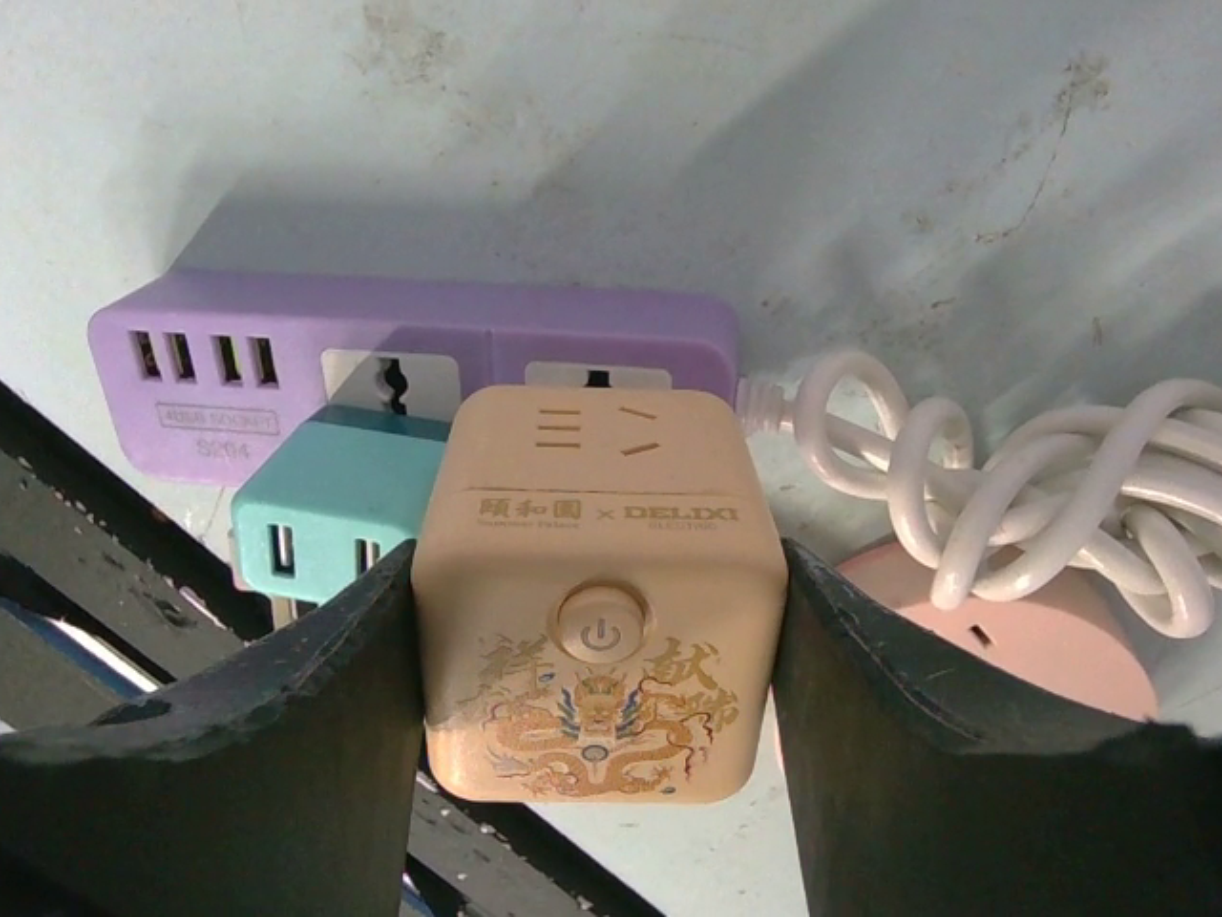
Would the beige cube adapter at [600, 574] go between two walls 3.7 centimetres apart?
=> no
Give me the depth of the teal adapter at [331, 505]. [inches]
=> It's 6.4 inches away.
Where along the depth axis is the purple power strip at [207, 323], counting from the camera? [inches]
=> The depth is 7.6 inches.
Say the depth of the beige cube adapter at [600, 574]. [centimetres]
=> About 11.6 centimetres from the camera.
